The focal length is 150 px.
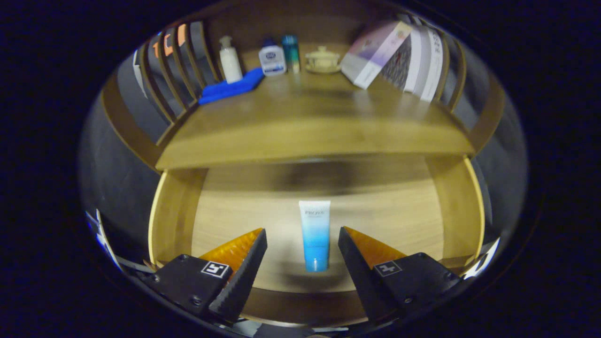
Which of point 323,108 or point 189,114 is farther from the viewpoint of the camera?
point 189,114

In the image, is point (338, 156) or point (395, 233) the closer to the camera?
point (338, 156)

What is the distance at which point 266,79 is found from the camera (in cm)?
27.6

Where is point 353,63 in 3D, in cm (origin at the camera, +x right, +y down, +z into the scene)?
(9.6, -24.2, 20.8)

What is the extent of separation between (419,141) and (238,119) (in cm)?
22.8

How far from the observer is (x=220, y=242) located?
20.0cm

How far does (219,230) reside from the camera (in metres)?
0.213

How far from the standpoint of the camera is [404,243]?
172 mm

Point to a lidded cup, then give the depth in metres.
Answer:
[322,58], 0.240 metres

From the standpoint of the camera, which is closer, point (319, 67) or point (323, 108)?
point (323, 108)

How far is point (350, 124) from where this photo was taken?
0.497 ft

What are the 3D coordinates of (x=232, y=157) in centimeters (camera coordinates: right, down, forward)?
(-7.3, -1.5, 13.9)

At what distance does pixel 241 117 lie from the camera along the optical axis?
179mm

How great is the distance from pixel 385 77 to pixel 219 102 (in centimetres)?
38.3

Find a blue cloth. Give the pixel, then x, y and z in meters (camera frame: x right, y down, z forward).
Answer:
(230,87), at (-0.151, -0.196, 0.232)

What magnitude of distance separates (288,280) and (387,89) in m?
0.407

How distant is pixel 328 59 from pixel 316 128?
256 mm

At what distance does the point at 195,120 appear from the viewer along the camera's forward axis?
20.1 cm

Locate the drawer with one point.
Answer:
[173,211]

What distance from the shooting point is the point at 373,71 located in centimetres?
18.1

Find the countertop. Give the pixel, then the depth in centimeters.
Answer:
(305, 126), 15.4 centimeters
